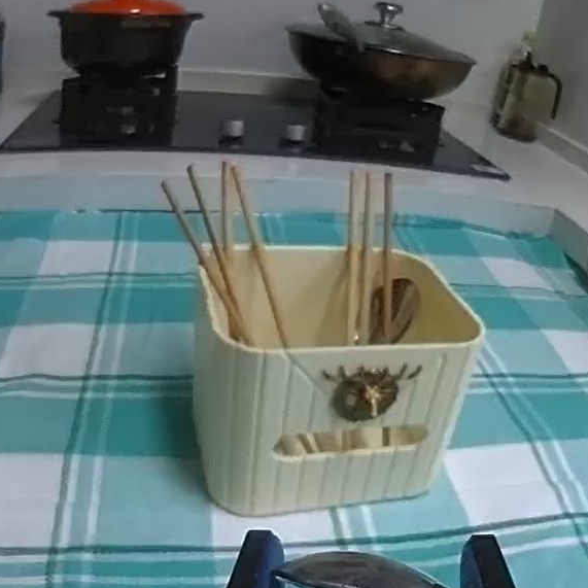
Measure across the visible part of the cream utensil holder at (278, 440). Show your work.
Physical size ≈ 17.8 cm
Edges: (336, 505), (340, 248)
Apparent size = √((340 − 336)² + (505 − 248)²) = 257 px
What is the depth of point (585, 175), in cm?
110.0
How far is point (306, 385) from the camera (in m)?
0.338
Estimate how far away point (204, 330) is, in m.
0.355
